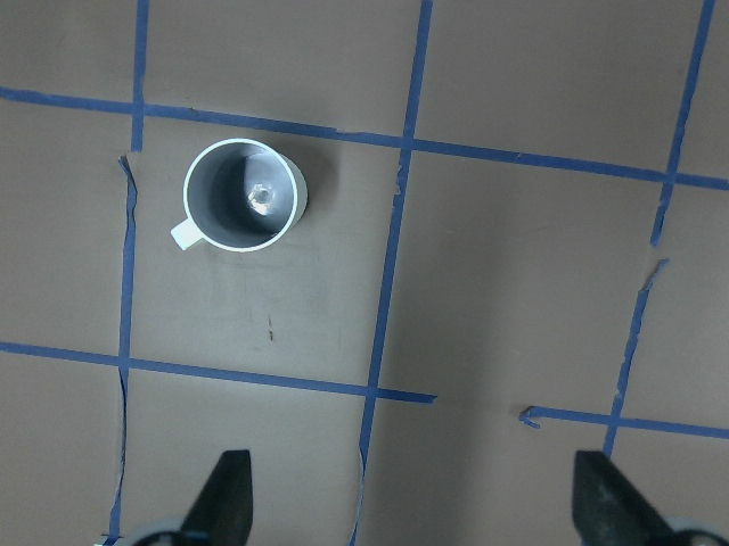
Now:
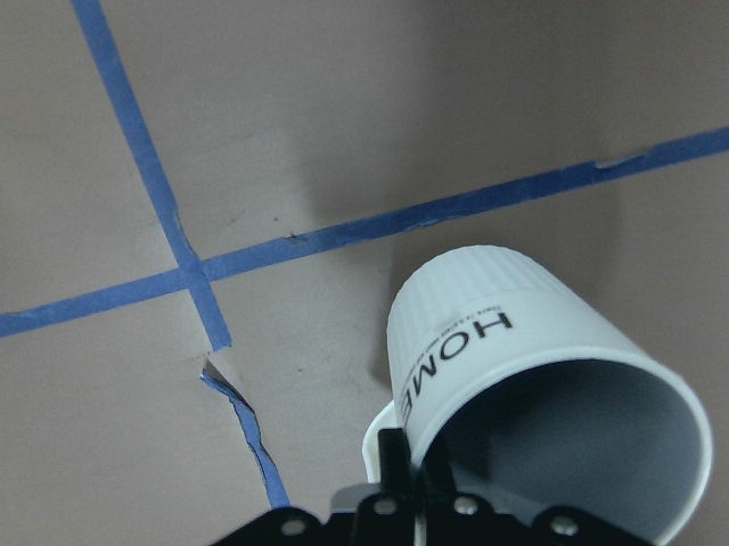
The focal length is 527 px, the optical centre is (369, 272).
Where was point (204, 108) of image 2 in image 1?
[175, 36]
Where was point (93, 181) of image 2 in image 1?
[111, 47]
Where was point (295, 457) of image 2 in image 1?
[148, 227]
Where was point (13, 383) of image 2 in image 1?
[19, 129]
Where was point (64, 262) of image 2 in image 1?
[78, 78]
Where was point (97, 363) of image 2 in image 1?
[69, 135]
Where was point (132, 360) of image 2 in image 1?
[87, 140]
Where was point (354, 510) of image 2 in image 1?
on the gripper
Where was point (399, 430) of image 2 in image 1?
on the gripper
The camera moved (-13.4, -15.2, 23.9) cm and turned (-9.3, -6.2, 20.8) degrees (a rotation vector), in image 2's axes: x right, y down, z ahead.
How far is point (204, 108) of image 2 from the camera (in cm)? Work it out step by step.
Same point in image 1: (175, 36)
Lens distortion: small
Corrected for the turn = (175, 36) rotated by (9.3, 6.2, -20.8) degrees = (136, 20)
Shift in y = 20 − 108 = -88 px
Pixels from centre = 20 − 272 = -252 px
Depth = (focal length × move down − pixels from centre × move ahead) ÷ shift = (527 × (-15.2) − (-252) × 23.9) ÷ (-88) = (-8010.4 − (-6022.8)) ÷ (-88) = -1987.6 ÷ (-88) = 22.6 cm
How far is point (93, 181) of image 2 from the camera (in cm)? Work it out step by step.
Same point in image 1: (111, 47)
Lens distortion: small
Corrected for the turn = (111, 47) rotated by (9.3, 6.2, -20.8) degrees = (85, 57)
Shift in y = 57 − 181 = -124 px
Pixels from centre = 57 − 272 = -215 px
Depth = (focal length × move down − pixels from centre × move ahead) ÷ shift = (527 × (-15.2) − (-215) × 23.9) ÷ (-124) = (-8010.4 − (-5138.5)) ÷ (-124) = -2871.9 ÷ (-124) = 23.2 cm
